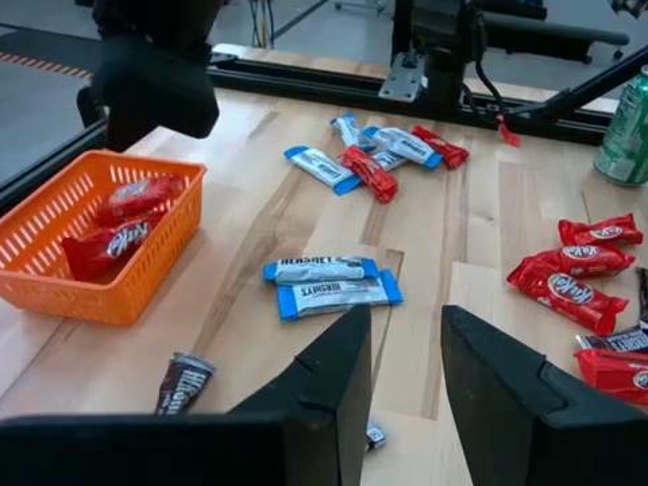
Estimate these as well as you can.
pixel (x=432, y=139) depth (centimetres): 53.4
3D distance between pixel (x=432, y=139) and pixel (x=423, y=284) (centimetres): 24.1
distance camera to pixel (x=475, y=253) (centimetres): 39.5
camera-nearest of pixel (x=423, y=284) and pixel (x=238, y=53): pixel (x=423, y=284)
viewer distance to pixel (x=262, y=68) (centimetres): 68.5
pixel (x=31, y=61) depth estimate (centimetres): 320.6
estimated depth of pixel (x=519, y=76) (centimetres): 84.4
